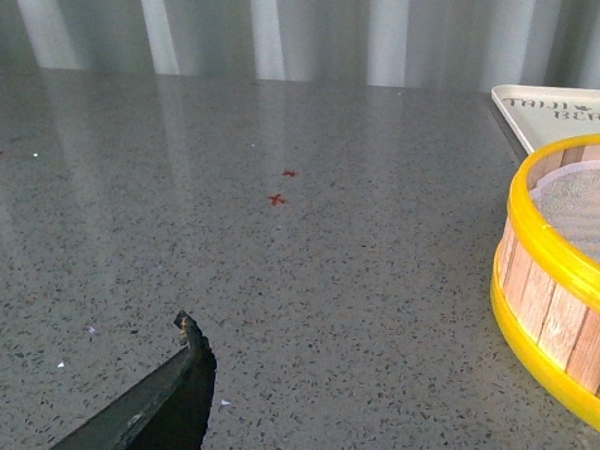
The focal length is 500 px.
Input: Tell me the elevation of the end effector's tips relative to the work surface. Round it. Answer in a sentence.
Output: The drop is 4 inches.
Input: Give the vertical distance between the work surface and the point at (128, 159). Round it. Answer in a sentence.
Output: It's 0 inches up.
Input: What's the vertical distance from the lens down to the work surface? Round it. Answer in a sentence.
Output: The camera is at 7 inches.
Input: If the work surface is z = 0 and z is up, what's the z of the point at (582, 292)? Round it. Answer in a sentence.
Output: It's 2 inches up.
